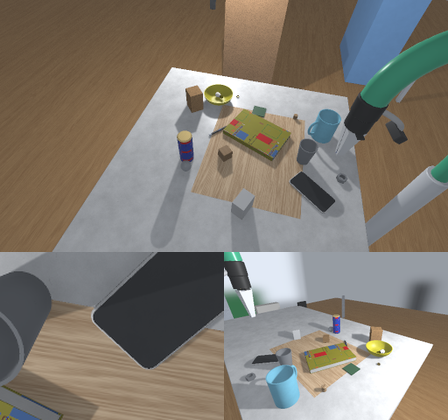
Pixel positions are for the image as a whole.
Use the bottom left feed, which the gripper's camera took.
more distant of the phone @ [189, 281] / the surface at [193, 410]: the surface at [193, 410]
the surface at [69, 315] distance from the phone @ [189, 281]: 10.9 centimeters
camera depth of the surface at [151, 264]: 33.3 centimeters
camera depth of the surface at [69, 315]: 37.4 centimeters
